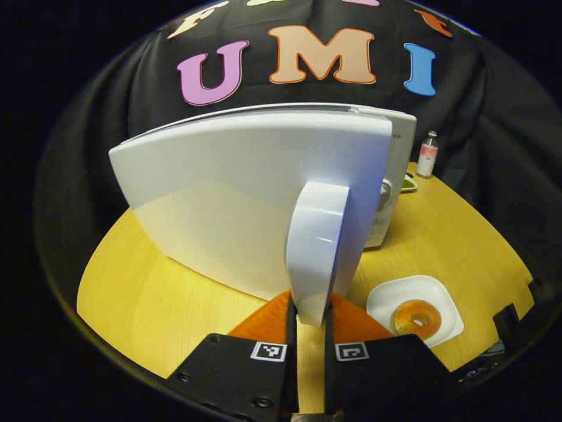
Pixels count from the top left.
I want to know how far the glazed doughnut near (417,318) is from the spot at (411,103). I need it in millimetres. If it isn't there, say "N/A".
About 697 mm
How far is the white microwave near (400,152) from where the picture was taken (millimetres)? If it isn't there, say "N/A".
About 170 mm
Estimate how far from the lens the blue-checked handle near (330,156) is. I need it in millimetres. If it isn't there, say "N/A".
N/A
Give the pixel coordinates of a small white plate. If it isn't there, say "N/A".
(440,293)
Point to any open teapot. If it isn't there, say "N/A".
N/A
